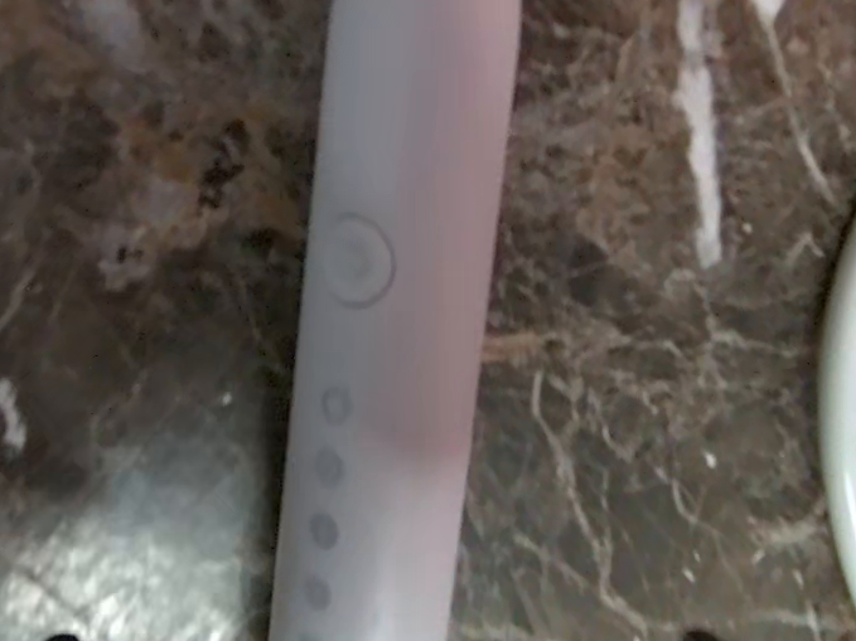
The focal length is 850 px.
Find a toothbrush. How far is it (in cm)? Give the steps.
Position in the image: (425, 13)
Edge pixels: (312, 205), (496, 223)
Apparent size = √((496 − 312)² + (223 − 205)²) = 185 px
True size ≈ 2.3 cm
Distance = focal length × true size ÷ apparent size = 850 × 2.3 ÷ 185 = 10.6 cm
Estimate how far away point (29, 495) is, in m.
0.113
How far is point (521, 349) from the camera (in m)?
0.132
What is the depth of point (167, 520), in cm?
12.0
